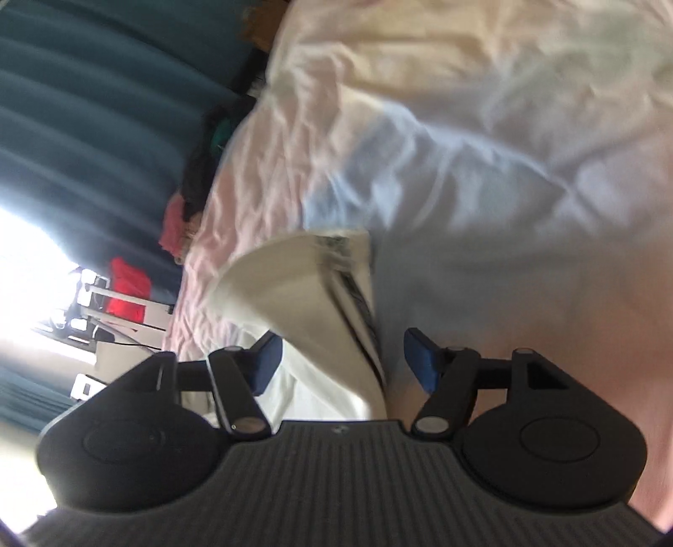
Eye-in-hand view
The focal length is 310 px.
I wonder if the pink-and-blue sheet at 483,177 is further away from the camera than the surface at 345,159. Answer yes or no.

No

What distance separates the surface at 502,338 from the camera?

Approximately 14.6 cm

Which is farther out, the surface at 609,239 or the surface at 238,19?

The surface at 238,19

Quick one: depth of the surface at 533,125?

Approximately 16.8 cm

